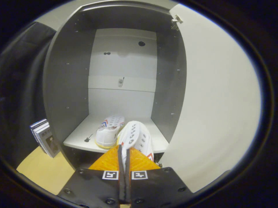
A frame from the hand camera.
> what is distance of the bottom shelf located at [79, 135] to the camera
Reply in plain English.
I'd say 247 millimeters.
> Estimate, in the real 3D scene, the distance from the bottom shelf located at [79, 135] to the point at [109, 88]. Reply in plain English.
Estimated: 297 millimeters.
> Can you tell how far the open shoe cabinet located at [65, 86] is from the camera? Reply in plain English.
About 224 millimeters.
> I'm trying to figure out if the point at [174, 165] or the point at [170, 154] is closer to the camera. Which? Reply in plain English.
That would be the point at [174, 165].
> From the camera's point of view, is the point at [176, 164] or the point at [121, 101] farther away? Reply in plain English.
Probably the point at [121, 101].
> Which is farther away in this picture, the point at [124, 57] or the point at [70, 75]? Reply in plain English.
That's the point at [124, 57].
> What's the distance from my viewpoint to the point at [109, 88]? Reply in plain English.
The point at [109, 88] sits about 451 millimeters away.
